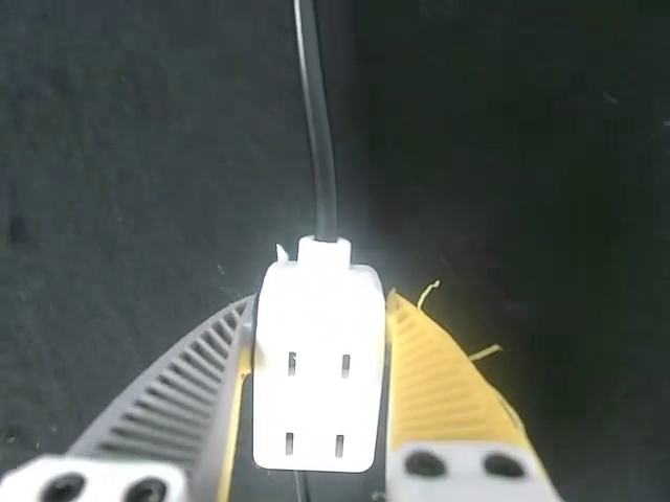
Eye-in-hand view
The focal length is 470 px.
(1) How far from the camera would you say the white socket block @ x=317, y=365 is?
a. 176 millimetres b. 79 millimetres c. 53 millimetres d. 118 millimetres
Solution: d.
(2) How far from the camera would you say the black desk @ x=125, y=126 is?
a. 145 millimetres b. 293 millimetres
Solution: a.
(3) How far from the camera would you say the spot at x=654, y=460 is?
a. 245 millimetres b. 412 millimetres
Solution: a.
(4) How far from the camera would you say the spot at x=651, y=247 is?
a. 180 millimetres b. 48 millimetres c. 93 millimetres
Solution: a.
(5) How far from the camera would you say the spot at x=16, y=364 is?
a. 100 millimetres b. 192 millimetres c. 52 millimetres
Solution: b.
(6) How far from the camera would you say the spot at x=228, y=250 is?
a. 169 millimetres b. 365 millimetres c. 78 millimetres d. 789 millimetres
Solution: a.
